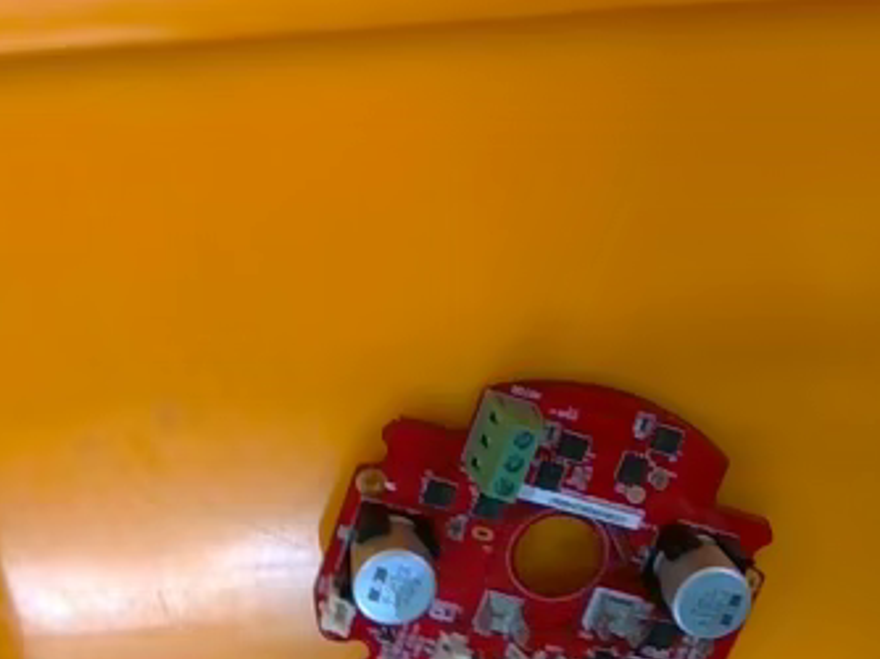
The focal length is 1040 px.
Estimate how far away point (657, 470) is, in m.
0.210
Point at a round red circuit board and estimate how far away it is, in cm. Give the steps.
Position in the image: (504, 618)
Edge pixels: (334, 515), (736, 636)
Apparent size = √((736 - 334)² + (636 - 515)²) = 420 px
Physical size ≈ 8.3 cm
Depth = focal length · physical size / apparent size = 1040 · 8.3 / 420 = 20.6 cm
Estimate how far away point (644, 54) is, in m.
0.179
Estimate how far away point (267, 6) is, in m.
0.110
